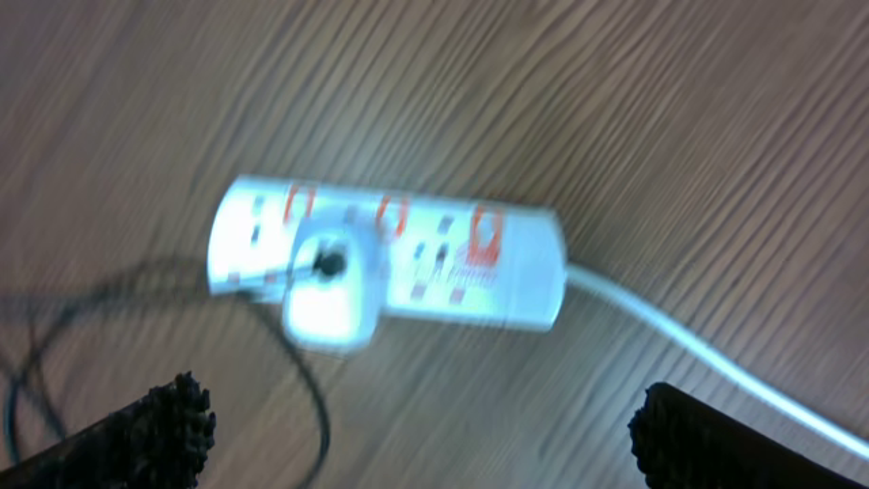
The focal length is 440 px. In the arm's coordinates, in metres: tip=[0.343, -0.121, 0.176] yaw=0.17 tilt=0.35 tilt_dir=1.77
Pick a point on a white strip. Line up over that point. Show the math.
White strip: at (584, 279)
Going straight down, the gripper lands at: (434, 283)
Gap right in the image ≈ 0.092 m
Gap up in the image ≈ -0.001 m
Image right, in the arm's axes = (cos(yaw), sin(yaw)) = (cos(0.17), sin(0.17)) = (0.986, 0.169)
Image up, in the arm's axes = (-sin(yaw), cos(yaw)) = (-0.169, 0.986)
Move = gap right × image right + gap up × image up = 0.092 × (0.986, 0.169) + (-0.001) × (-0.169, 0.986) = (0.091, 0.015) m
Target = tip + move = (0.343, -0.121) + (0.091, 0.015) = (0.434, -0.106) m
Length of the move = √(0.091² + 0.015²) = 0.092 m
Already lined up (within 0.02 m)? 0.092 ≥ 0.02, so no
